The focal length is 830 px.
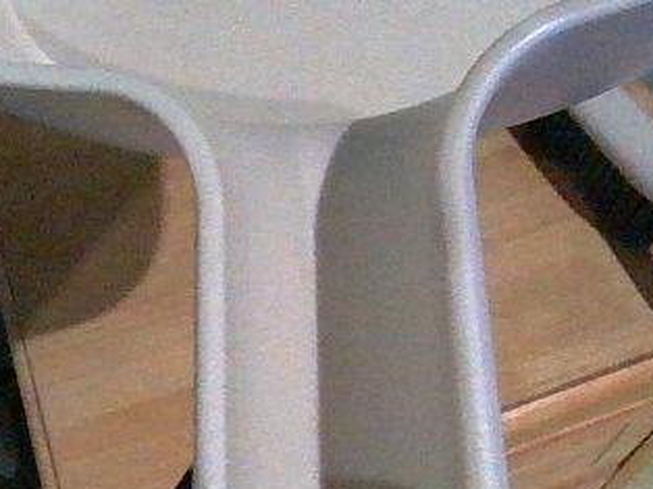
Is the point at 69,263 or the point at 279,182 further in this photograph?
the point at 69,263

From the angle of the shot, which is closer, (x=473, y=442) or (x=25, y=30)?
(x=473, y=442)

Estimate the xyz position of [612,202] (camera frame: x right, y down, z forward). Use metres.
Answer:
(0.178, -0.025, 0.541)

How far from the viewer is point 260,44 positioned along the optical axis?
174mm

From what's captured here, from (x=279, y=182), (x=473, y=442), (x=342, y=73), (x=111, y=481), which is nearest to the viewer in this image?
(x=473, y=442)

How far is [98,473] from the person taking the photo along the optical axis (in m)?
0.422

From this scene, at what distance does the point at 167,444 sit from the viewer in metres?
0.435

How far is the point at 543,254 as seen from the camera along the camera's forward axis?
0.530m

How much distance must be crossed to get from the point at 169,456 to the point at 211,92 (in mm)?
302

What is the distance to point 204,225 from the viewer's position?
0.085 m

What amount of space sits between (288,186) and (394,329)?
26 mm

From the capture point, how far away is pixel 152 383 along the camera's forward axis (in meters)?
0.458

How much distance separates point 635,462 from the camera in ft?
2.319

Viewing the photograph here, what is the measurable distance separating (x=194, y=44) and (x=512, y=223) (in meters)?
0.397

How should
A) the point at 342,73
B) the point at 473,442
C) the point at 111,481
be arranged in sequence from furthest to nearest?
the point at 111,481
the point at 342,73
the point at 473,442

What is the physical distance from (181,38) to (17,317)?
349mm

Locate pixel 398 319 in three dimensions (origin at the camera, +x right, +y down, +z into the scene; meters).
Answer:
(0.007, 0.008, 0.089)

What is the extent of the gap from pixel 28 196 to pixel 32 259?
0.052m

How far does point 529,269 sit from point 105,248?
0.863ft

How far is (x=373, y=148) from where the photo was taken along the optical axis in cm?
10.7

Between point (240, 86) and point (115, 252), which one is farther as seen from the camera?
point (115, 252)

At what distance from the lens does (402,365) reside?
8.6 centimetres

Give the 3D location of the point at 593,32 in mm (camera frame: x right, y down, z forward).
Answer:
(27, -22, 90)
